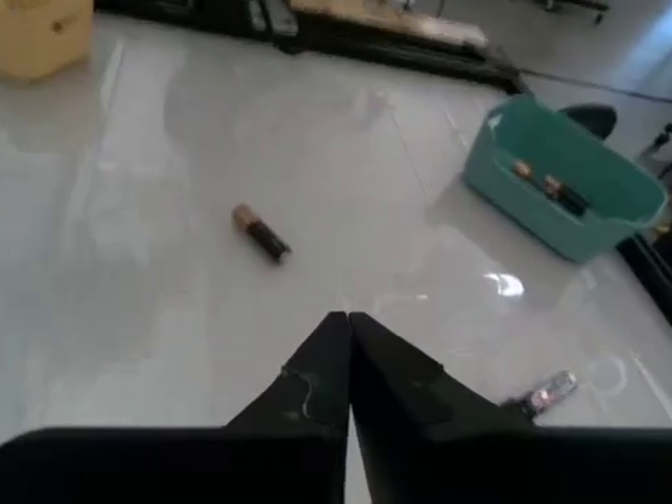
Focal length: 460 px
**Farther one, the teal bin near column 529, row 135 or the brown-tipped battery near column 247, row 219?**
The teal bin

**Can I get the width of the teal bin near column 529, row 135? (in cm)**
14.3 cm

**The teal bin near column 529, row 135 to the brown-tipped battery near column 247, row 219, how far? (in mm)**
307 mm

